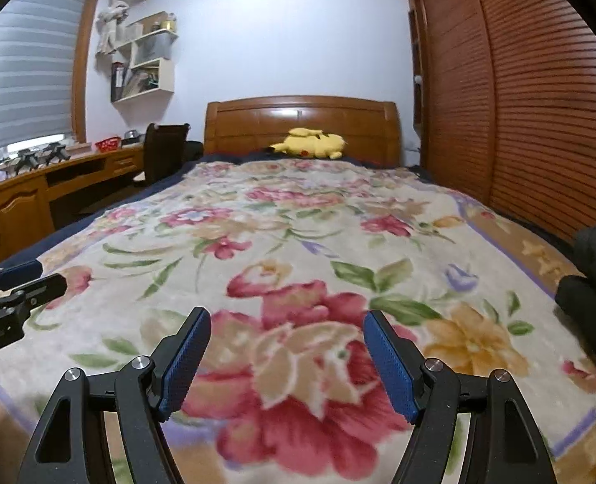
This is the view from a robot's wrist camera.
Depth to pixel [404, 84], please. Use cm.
162.8

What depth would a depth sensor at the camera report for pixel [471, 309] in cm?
30.4

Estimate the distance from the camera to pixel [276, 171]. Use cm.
143.5

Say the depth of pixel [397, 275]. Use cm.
39.6

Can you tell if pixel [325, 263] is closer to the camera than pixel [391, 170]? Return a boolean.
True

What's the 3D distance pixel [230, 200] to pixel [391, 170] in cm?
114.6

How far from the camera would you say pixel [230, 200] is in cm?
87.8

